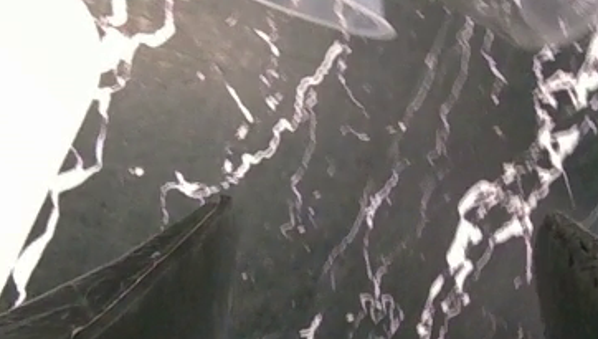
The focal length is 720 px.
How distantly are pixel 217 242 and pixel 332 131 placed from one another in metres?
0.15

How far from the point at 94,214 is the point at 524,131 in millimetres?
191

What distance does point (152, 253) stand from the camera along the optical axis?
0.12m

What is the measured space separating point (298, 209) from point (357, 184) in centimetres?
2.7

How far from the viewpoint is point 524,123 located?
12.73 inches

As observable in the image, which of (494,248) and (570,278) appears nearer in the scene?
(570,278)

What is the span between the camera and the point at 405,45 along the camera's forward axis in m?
0.27

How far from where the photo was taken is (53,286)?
264mm

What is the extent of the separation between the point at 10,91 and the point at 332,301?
6.81 inches

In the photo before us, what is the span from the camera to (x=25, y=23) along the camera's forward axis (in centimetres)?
20.6

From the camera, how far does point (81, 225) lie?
256 millimetres

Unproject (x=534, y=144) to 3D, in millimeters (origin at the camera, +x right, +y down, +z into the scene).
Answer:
(114, -12, 334)

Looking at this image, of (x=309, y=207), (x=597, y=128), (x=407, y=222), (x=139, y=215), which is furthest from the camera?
(x=597, y=128)

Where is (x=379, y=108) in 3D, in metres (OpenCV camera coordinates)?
(0.032, -0.024, 0.282)

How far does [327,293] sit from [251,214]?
0.214 feet

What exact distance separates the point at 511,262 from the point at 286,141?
6.62 inches

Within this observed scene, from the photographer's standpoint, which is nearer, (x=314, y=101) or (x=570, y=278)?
(x=570, y=278)

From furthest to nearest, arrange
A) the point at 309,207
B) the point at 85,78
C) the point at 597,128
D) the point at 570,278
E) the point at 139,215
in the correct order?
1. the point at 597,128
2. the point at 309,207
3. the point at 139,215
4. the point at 85,78
5. the point at 570,278

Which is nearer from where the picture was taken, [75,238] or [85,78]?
[85,78]

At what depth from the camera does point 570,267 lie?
115mm

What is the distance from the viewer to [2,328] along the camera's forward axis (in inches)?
3.68

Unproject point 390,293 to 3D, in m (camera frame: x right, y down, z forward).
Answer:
(0.045, 0.059, 0.345)

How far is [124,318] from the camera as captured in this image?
0.09m
